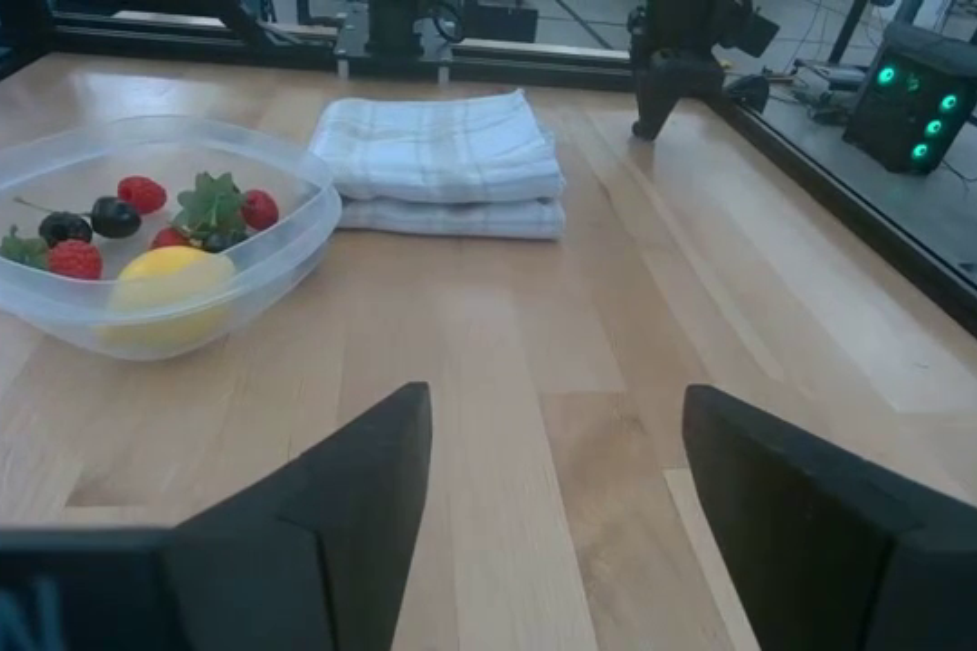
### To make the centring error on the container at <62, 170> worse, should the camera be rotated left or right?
right

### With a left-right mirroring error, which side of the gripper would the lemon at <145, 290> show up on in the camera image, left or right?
right

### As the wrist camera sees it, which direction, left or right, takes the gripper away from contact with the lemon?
right

